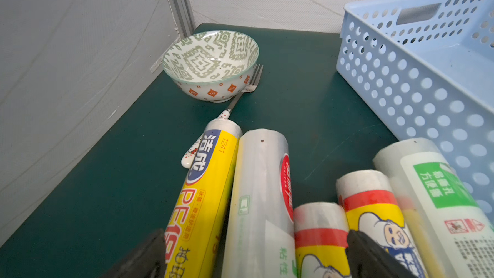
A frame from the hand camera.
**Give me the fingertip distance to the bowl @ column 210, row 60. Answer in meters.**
~0.270 meters

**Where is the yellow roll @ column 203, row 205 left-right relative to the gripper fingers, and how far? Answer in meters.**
0.042 meters to the left

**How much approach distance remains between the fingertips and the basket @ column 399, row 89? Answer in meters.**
~0.131 meters

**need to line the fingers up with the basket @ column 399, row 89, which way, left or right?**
right

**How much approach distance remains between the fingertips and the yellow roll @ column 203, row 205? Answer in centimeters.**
~4.0 centimeters

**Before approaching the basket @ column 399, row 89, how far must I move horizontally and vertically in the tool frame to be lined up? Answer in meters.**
0.146 meters to the right; 0.040 meters up

